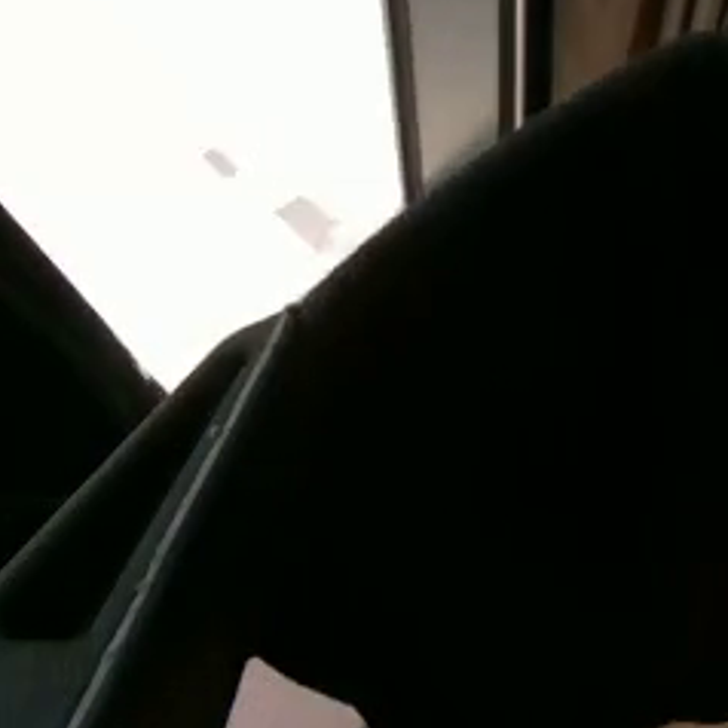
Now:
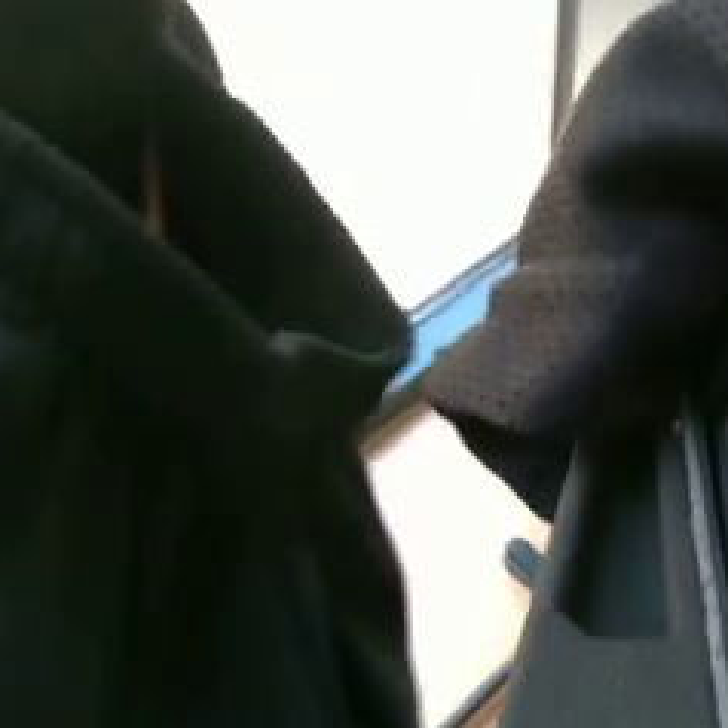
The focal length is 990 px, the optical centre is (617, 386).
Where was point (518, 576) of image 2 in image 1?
hidden
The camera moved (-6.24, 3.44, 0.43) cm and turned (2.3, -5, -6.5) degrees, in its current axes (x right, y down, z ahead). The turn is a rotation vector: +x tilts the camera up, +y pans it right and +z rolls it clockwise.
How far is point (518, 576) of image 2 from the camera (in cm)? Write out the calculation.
In image 1: hidden, so can't triangulate
Depth by eye: about 133.3 cm
